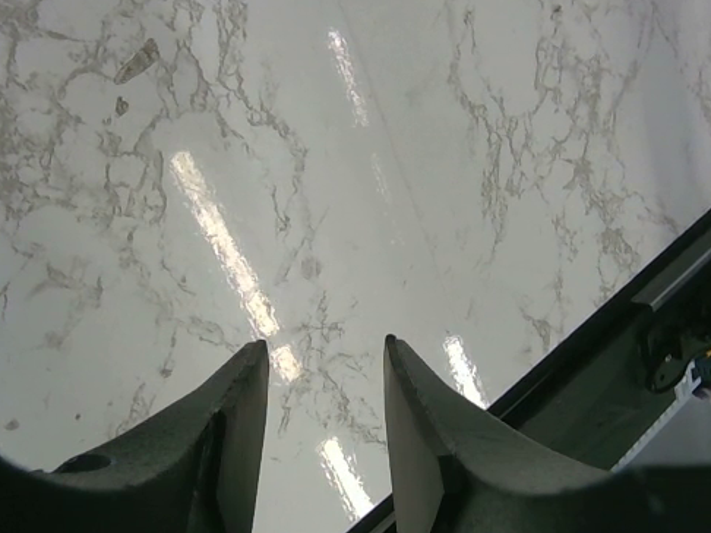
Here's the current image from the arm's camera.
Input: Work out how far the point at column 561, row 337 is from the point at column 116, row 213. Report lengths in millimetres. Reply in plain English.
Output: The vector from the point at column 561, row 337 to the point at column 116, row 213 has a length of 341 millimetres.
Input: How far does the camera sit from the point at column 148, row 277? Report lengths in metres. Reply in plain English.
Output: The depth of the point at column 148, row 277 is 0.271 metres.
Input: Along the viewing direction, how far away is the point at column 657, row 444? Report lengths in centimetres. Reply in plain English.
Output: Seen from the camera, the point at column 657, row 444 lies at a depth of 55.2 centimetres.
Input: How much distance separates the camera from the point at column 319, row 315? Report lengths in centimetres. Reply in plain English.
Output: Relative to the camera, the point at column 319, row 315 sits at a depth of 32.7 centimetres.
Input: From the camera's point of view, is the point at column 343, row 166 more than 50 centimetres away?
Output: no
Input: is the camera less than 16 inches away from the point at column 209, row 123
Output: yes
